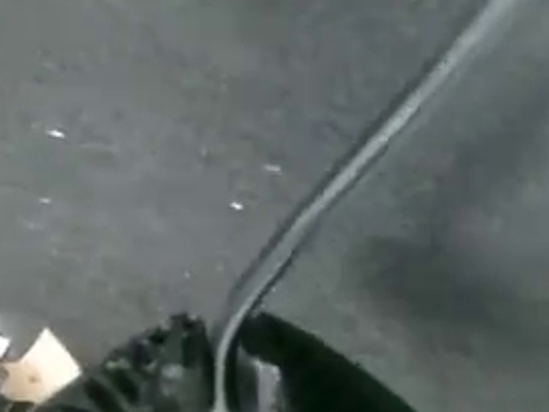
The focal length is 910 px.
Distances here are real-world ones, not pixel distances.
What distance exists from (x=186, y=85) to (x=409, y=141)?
32 millimetres

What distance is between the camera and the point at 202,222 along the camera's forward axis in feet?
0.48

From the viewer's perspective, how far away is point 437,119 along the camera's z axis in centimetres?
11.7

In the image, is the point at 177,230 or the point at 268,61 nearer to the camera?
the point at 268,61

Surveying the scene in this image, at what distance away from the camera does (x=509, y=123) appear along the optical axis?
114 mm

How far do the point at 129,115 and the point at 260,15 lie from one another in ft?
0.10

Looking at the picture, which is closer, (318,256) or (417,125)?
(417,125)

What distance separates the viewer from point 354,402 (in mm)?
114

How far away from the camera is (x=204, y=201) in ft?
0.47

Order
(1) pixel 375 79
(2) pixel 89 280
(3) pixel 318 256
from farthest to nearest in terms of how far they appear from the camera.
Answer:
(2) pixel 89 280, (3) pixel 318 256, (1) pixel 375 79

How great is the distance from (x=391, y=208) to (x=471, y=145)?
0.02 m

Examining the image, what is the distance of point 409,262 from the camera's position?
0.14m

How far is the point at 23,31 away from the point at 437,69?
0.195 ft

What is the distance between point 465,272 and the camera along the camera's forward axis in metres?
0.13

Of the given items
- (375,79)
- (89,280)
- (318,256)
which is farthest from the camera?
(89,280)

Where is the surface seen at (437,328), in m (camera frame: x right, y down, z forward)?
(0.026, 0.019, 0.143)

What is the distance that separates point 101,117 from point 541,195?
0.07m

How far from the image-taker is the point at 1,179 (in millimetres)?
155

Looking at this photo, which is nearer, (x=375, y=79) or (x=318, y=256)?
(x=375, y=79)

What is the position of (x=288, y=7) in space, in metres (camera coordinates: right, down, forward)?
(0.002, -0.025, 0.114)

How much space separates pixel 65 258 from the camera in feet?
0.54

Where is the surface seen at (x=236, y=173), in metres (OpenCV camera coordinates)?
(-0.006, -0.005, 0.136)
